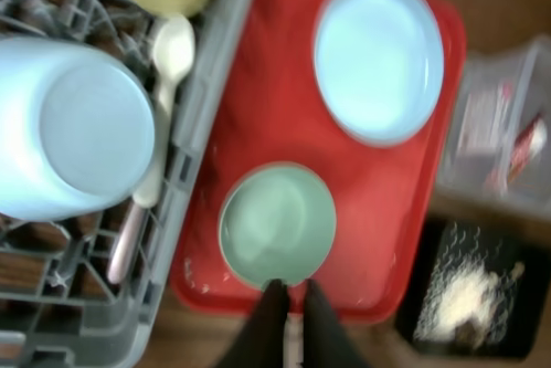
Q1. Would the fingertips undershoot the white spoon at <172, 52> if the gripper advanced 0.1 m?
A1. yes

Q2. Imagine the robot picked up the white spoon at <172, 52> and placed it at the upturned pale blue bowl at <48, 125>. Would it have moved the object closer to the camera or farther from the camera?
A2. closer

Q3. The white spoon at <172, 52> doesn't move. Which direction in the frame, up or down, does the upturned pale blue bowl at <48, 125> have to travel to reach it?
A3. up

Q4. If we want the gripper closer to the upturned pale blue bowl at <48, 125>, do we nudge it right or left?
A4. left

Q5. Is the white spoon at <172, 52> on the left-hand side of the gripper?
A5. yes

